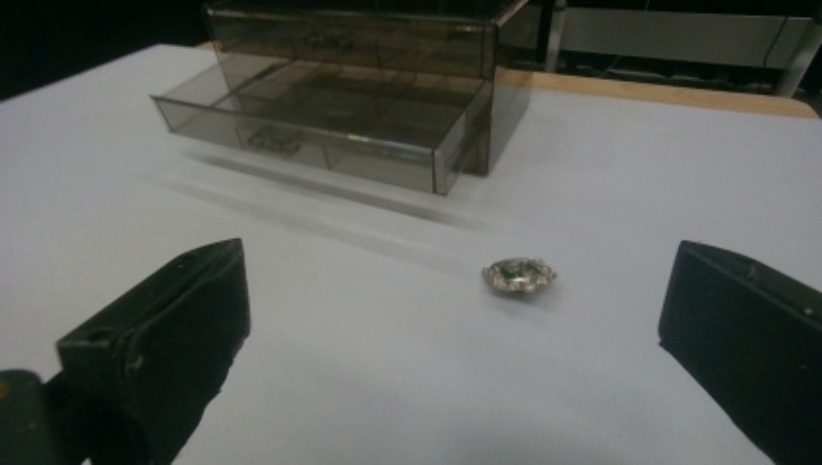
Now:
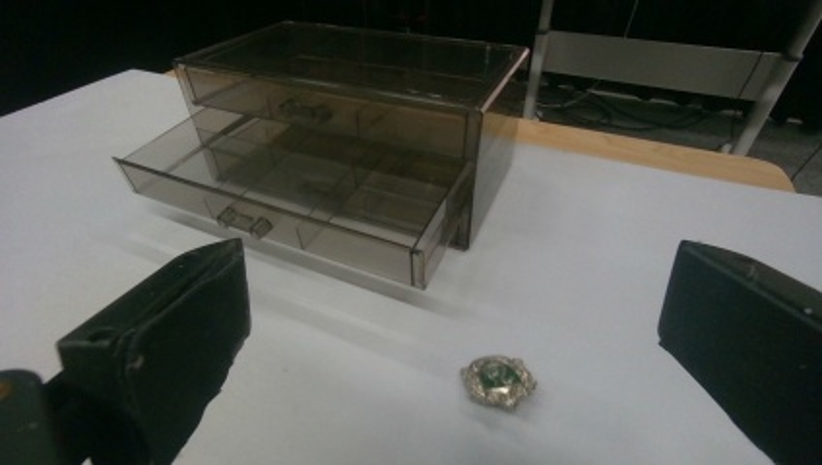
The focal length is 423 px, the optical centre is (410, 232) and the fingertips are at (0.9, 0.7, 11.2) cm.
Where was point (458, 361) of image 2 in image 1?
[480, 264]
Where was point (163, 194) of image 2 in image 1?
[197, 130]
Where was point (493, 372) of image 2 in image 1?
[514, 268]
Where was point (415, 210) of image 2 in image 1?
[436, 138]
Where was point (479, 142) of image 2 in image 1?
[496, 61]
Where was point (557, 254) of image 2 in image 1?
[575, 178]
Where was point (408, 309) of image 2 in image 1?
[431, 225]
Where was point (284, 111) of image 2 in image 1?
[307, 45]
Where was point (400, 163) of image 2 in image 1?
[421, 92]
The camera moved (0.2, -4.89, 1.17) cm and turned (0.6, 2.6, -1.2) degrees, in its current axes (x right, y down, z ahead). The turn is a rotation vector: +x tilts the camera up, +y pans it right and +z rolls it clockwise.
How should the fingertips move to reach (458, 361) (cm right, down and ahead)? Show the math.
In image 1: (480, 264)
Lens distortion: small
With the camera's turn undone = (480, 264) rotated by (-0.6, -2.6, 1.2) degrees = (460, 269)
Parallax in y = 269 − 361 = -92 px
Pixels from centre = 269 − 232 = 37 px
Depth = (focal length × move down − pixels from centre × move ahead) ÷ parallax = (423 × (-4.89) − 37 × 1.17) ÷ (-92) = (-2068.47 − 43.29) ÷ (-92) = -2111.76 ÷ (-92) = 23.0 cm
Right of the camera = (x − centre x) × depth ÷ focal length = (458 − 410) × 23.0 ÷ 423 = 2.6 cm
Down from the camera = (y − centre y) × depth ÷ focal length = (361 − 232) × 23.0 ÷ 423 = 7.0 cm
From the fingertips = (right, down, depth) − fingertips = (2.6, 7.0, 23.0) − (0.9, 0.7, 11.2) = (1.7, 6.3, 11.8) cm
Between the fingers? no
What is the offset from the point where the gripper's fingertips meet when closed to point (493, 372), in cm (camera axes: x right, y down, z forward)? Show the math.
In image 1: (514, 268)
Lens distortion: small
With the camera's turn undone = (514, 268) rotated by (-0.6, -2.6, 1.2) degrees = (493, 274)
Parallax in y = 274 − 372 = -98 px
Pixels from centre = 274 − 232 = 42 px
Depth = (focal length × move down − pixels from centre × move ahead) ÷ parallax = (423 × (-4.89) − 42 × 1.17) ÷ (-98) = (-2068.47 − 49.14) ÷ (-98) = -2117.61 ÷ (-98) = 21.6 cm
Right of the camera = (x − centre x) × depth ÷ focal length = (493 − 410) × 21.6 ÷ 423 = 4.2 cm
Down from the camera = (y − centre y) × depth ÷ focal length = (372 − 232) × 21.6 ÷ 423 = 7.1 cm
From the fingertips = (right, down, depth) − fingertips = (4.2, 7.1, 21.6) − (0.9, 0.7, 11.2) = (3.3, 6.4, 10.4) cm
Between the fingers? no
